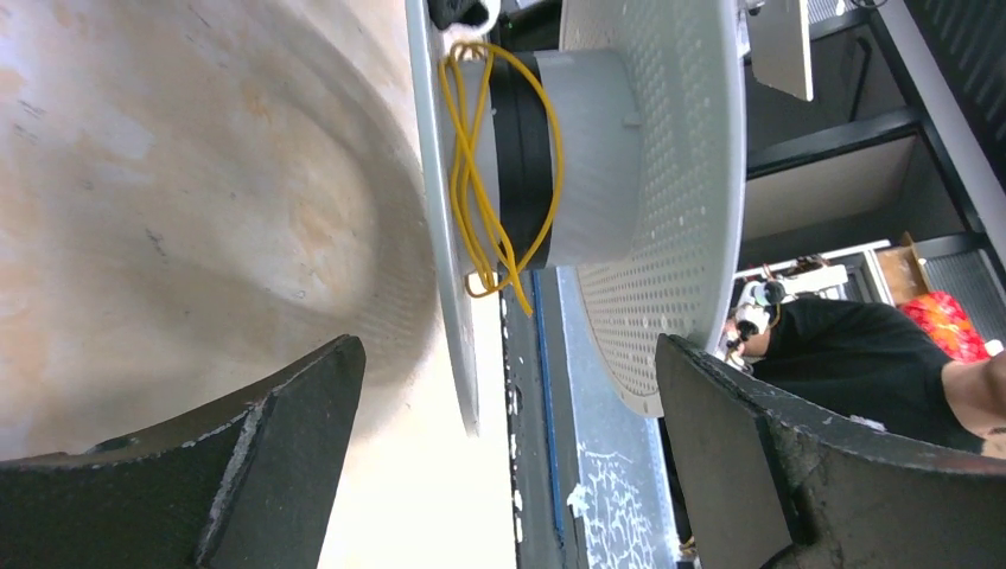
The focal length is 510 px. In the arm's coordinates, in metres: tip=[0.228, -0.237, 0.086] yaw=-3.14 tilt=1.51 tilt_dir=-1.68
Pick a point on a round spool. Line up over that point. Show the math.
Round spool: pixel (655, 283)
Spot straight below the gripper: (511, 351)
Gap right in the picture ~ 0.024 m
Gap up in the picture ~ 0.025 m
Picture right, in the arm's axes = (cos(yaw), sin(yaw)) = (cos(-3.14), sin(-3.14)) = (-1.000, -0.002)
Picture up, in the arm's axes = (-sin(yaw), cos(yaw)) = (0.002, -1.000)
Move = gap right * picture right + gap up * picture up = 0.024 * (-1.000, -0.002) + 0.025 * (0.002, -1.000) = (-0.024, -0.025) m
New position = tip + move = (0.228, -0.237) + (-0.024, -0.025) = (0.204, -0.262) m
Distance to move = sqrt((-0.024)**2 + (-0.025)**2) = 0.035 m
Already lined up (within 0.02 m)? 0.035 >= 0.02, so no
